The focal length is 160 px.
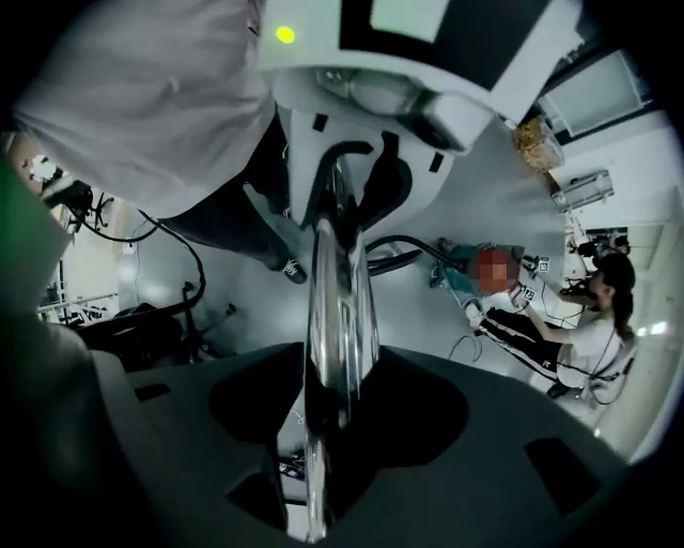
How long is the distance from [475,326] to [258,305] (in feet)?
5.726

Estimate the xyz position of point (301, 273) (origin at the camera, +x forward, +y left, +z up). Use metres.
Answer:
(0.973, 0.218, -0.036)

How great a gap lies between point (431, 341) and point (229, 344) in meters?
1.502

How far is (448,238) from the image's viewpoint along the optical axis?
1.064 m

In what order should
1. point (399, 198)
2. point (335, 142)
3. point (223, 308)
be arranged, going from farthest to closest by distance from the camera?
point (223, 308), point (399, 198), point (335, 142)

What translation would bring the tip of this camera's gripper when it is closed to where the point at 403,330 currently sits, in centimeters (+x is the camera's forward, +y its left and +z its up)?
(95.7, -47.3, -39.1)

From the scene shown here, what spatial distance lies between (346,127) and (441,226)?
1262 millimetres

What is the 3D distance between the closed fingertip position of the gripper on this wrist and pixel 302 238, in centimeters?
92.6

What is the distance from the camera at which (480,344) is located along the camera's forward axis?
3.738 feet

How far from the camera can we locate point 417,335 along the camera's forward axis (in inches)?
42.33

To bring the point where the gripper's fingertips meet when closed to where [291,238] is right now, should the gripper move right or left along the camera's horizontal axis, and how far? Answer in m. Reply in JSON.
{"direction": "left", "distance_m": 0.280}

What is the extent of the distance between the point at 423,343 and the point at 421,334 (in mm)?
82

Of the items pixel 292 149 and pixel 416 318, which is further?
pixel 416 318

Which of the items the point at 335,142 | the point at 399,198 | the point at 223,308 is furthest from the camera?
the point at 223,308

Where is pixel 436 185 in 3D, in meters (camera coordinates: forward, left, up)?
(0.098, -0.070, 0.058)

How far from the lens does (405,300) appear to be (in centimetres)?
105.3

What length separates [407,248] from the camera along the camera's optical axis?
1.037m

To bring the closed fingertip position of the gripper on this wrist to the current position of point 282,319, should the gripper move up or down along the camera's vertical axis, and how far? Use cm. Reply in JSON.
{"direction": "down", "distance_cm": 28.4}

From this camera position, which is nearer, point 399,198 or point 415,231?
point 399,198

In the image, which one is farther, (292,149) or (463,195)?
(463,195)

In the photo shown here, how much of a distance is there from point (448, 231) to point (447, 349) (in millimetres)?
948

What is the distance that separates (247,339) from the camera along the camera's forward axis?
983mm

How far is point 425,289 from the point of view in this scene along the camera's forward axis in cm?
106.3

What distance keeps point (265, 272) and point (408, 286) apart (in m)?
0.947

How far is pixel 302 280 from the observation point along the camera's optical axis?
98.2 cm

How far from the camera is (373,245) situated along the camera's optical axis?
100.9cm

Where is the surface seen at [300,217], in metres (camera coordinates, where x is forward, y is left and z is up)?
(0.138, 0.032, 0.044)
